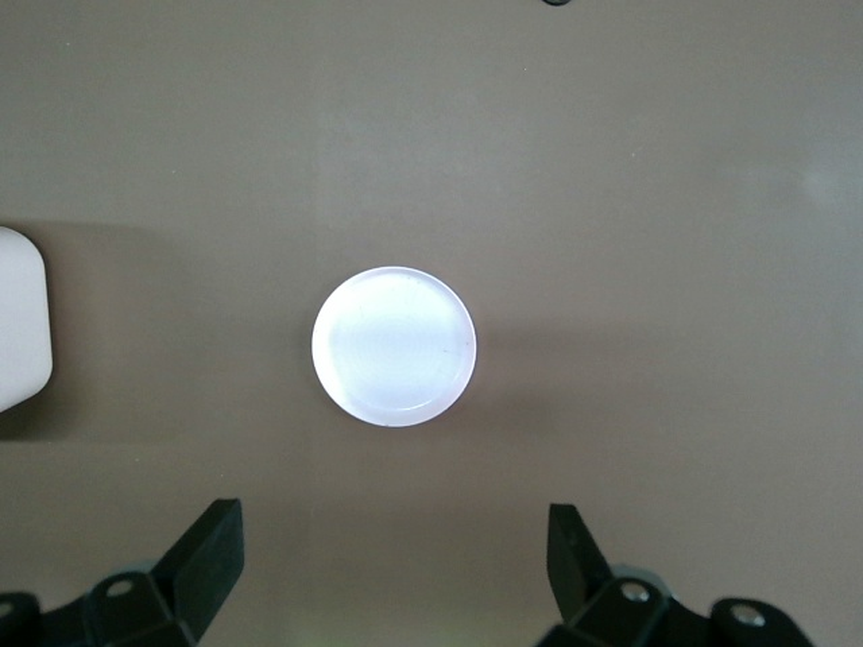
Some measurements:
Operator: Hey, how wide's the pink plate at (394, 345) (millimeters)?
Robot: Approximately 186mm
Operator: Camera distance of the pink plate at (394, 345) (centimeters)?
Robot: Approximately 60.6cm
